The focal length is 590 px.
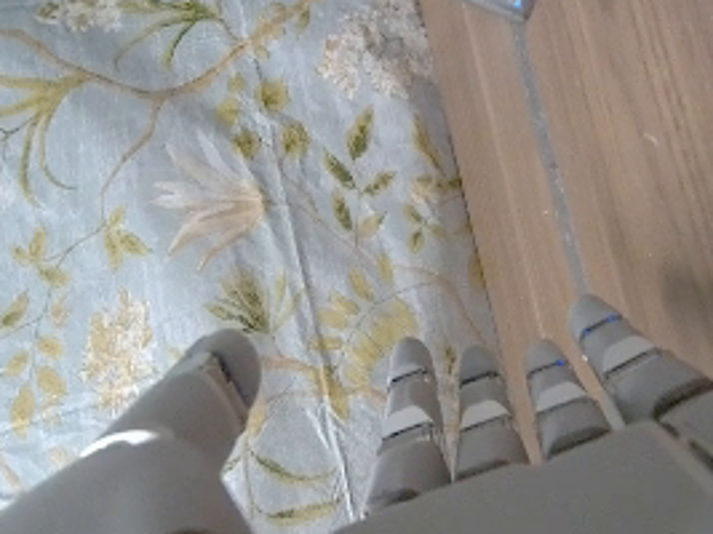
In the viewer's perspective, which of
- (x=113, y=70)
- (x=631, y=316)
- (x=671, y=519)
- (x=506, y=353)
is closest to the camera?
(x=671, y=519)

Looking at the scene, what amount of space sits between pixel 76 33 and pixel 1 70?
7.7 cm

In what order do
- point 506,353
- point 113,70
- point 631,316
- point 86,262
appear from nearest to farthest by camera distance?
point 631,316
point 506,353
point 86,262
point 113,70

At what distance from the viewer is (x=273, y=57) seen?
60.5 centimetres

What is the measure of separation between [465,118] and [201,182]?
24.6 centimetres

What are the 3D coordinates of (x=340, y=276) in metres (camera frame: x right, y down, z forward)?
(-0.012, 0.010, 0.535)

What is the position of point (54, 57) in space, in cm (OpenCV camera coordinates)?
(-28.7, -18.2, 62.3)

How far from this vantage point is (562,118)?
0.27 m

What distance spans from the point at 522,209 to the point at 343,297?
0.20 m

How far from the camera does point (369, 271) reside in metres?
0.54

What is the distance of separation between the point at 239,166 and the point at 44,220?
0.18m

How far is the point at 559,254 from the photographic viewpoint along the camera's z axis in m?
0.31

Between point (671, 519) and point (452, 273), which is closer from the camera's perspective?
point (671, 519)

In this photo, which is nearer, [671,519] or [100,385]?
[671,519]

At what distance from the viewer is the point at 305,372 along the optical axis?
50.7 cm

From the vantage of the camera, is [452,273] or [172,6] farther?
[172,6]

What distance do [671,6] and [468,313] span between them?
0.38 meters

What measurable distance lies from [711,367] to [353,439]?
34.8cm

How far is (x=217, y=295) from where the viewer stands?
52.8 cm

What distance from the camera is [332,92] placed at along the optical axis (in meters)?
0.59

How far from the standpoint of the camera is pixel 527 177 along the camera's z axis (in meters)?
0.35

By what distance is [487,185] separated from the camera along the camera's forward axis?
1.500 ft

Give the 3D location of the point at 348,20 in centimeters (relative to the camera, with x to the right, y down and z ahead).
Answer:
(-0.4, -21.7, 60.3)
